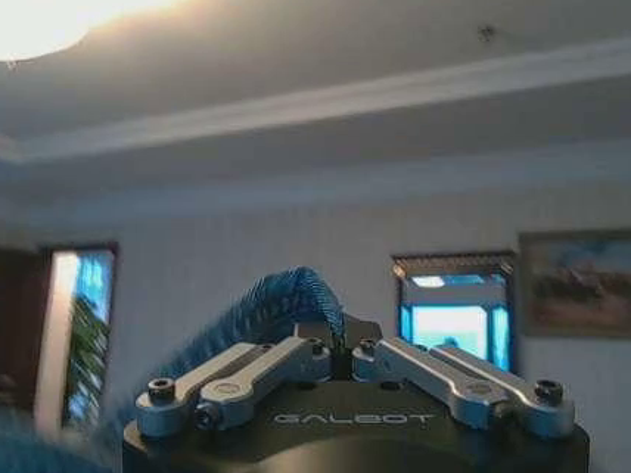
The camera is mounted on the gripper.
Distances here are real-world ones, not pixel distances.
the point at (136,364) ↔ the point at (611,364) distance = 303 cm.
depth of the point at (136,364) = 415 cm.
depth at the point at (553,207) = 320 cm.
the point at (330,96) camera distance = 284 cm.
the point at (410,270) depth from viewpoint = 341 cm.
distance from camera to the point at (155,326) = 409 cm.
